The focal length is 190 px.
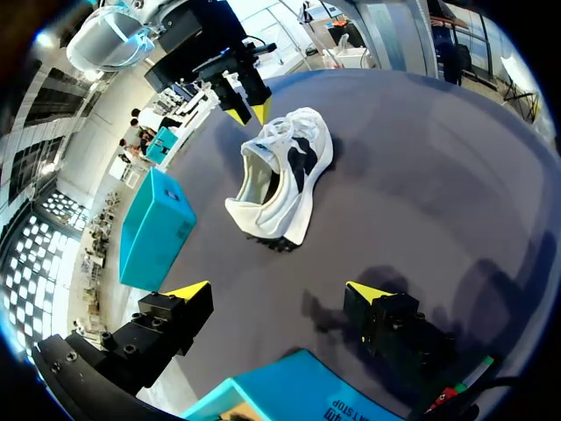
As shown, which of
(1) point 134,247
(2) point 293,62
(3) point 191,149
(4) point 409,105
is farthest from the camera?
(2) point 293,62

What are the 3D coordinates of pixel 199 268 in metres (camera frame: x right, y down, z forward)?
(-0.186, 0.126, 0.393)

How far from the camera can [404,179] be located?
0.755ft

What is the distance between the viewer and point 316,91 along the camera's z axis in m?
0.442

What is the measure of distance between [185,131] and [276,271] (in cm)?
146.6

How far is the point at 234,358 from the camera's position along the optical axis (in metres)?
0.251

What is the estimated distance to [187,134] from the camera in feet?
4.222

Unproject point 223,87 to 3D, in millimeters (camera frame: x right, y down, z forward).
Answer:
(-70, -160, 186)

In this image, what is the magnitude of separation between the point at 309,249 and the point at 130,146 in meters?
6.130

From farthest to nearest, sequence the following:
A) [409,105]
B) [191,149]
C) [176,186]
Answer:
[191,149], [176,186], [409,105]

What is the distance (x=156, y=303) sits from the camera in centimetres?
6.1

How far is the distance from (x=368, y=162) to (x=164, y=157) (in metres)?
1.547

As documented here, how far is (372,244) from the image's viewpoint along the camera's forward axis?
8.86 inches

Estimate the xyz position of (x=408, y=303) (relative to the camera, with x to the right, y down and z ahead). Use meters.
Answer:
(0.058, 0.040, 0.061)

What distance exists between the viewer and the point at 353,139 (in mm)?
310

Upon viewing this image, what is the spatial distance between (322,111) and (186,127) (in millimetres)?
1374

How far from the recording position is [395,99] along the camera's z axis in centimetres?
28.8

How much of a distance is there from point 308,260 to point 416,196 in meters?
0.186

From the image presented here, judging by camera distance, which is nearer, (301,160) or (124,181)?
(301,160)

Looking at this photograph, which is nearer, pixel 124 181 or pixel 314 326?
pixel 314 326

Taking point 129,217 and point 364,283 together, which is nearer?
point 364,283

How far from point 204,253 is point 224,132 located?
0.473m

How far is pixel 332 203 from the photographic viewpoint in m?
0.283
